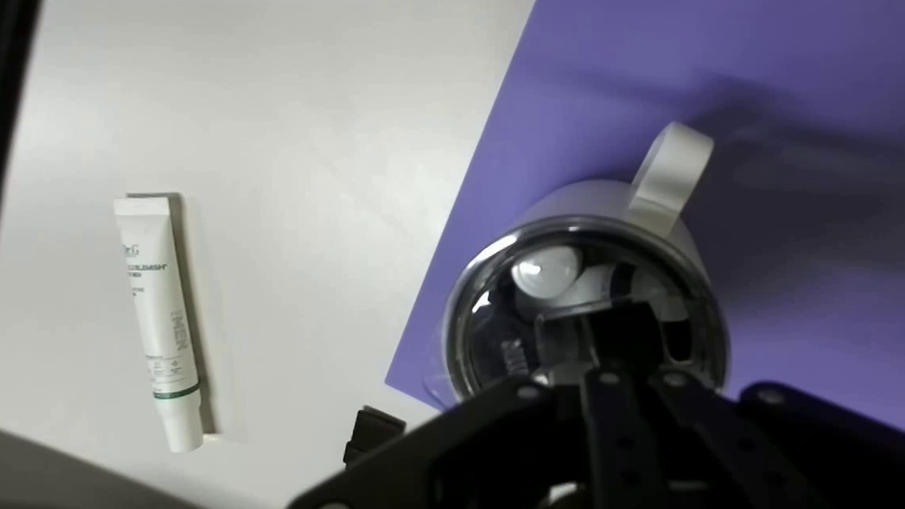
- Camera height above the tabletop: 10.3 inches
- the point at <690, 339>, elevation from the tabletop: 3.9 inches
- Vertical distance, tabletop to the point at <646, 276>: 3.6 inches
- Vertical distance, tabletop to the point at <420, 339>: 0.0 inches
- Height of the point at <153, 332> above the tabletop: 0.7 inches
